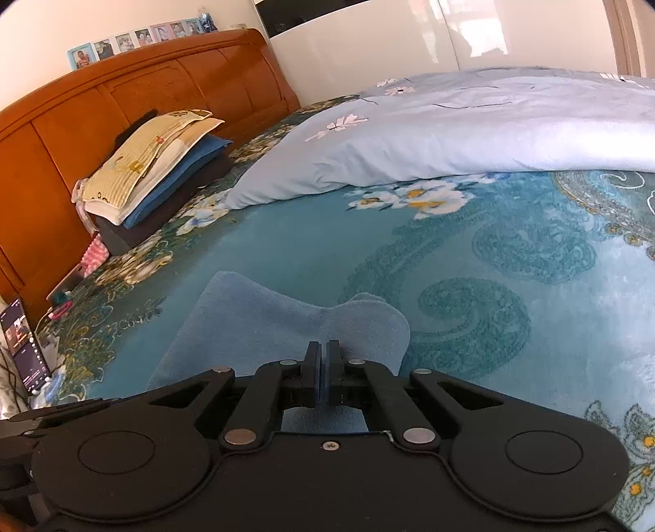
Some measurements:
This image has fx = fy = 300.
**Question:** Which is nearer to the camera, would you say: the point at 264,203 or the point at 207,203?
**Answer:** The point at 264,203 is closer to the camera.

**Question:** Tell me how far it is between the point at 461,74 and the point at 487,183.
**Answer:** It comes to 885 mm.

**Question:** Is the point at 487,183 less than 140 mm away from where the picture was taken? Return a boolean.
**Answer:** false

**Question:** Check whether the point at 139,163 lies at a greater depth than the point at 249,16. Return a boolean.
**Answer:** false

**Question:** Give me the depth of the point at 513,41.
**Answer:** Close to 1058 mm.

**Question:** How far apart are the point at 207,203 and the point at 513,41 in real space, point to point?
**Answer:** Close to 1710 mm.

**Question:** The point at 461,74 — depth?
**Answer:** Roughly 885 mm.

